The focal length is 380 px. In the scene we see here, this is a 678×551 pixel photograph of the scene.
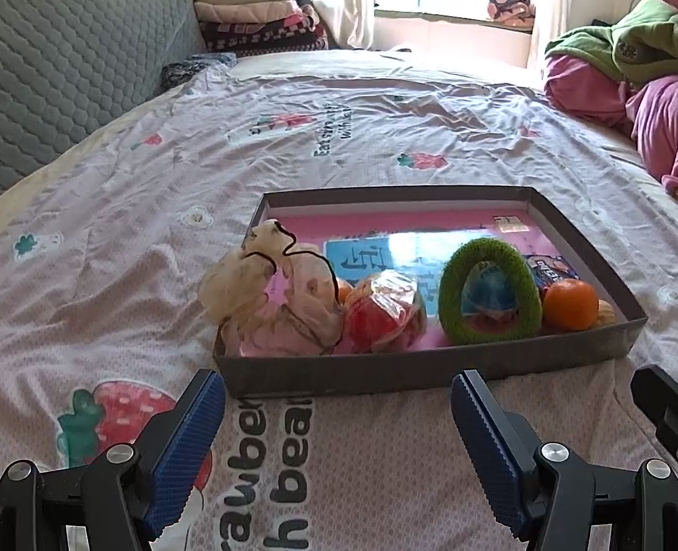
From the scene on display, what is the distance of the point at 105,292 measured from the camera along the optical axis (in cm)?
29.7

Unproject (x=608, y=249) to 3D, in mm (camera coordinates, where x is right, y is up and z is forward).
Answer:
(295, 28, 344)

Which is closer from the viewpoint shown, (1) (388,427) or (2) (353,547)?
(2) (353,547)

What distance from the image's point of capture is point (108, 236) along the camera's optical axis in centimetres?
36.7

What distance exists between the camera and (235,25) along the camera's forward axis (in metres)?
1.557

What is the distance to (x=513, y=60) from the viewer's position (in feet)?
8.190

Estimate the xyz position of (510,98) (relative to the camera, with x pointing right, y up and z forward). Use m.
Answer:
(0.428, 0.440, 0.813)

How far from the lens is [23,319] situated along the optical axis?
0.264 meters

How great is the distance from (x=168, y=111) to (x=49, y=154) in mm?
291

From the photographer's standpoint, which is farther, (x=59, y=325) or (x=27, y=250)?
(x=27, y=250)

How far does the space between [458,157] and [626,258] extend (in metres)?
0.294

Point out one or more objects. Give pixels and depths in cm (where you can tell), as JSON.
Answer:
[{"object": "green fuzzy ring", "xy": [490, 293]}, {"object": "wrapped red ball", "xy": [384, 315], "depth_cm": 20.5}, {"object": "shallow dark box", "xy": [409, 374], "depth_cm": 22.0}, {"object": "beige scrunchie", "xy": [273, 296], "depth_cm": 23.0}]

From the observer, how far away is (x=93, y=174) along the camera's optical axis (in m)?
0.503

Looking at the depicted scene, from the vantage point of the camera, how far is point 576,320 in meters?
0.212

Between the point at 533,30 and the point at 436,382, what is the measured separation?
3250mm

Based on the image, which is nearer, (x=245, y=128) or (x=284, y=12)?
(x=245, y=128)

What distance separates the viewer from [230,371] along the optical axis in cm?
21.6

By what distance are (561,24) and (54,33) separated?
311.0cm
